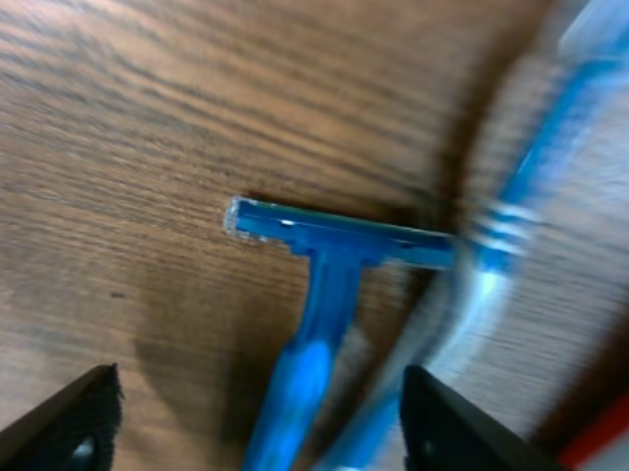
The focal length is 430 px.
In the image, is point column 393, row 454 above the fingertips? Nope.
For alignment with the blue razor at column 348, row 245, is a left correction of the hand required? Nope.
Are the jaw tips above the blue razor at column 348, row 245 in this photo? Nope.
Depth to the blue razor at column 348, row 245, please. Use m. 0.078
